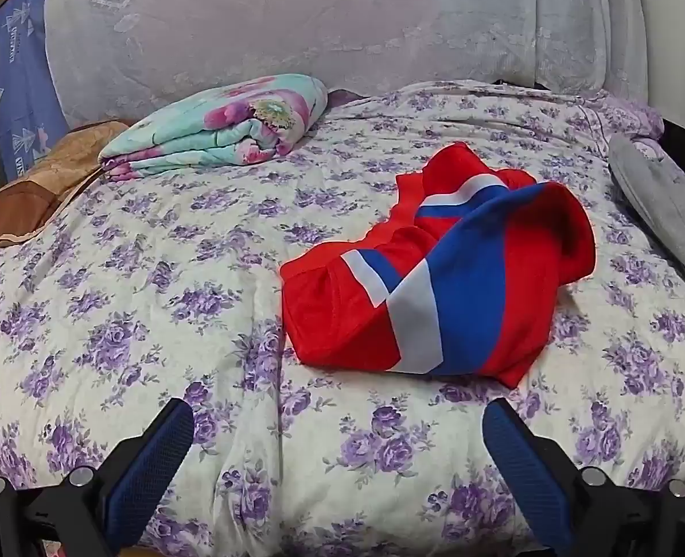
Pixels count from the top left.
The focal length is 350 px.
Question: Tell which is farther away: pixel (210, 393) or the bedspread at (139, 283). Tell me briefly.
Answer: The bedspread at (139, 283).

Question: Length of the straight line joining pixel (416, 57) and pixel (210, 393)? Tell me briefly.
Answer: I get 93.9 centimetres.

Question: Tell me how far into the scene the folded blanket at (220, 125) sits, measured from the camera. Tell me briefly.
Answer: 58.1 centimetres, roughly.

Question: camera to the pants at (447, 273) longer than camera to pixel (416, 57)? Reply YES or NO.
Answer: NO

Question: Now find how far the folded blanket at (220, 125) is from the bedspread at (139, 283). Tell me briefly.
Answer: About 39.3 centimetres, straight-line.

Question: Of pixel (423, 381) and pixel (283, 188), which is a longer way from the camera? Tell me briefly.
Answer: That's pixel (283, 188).

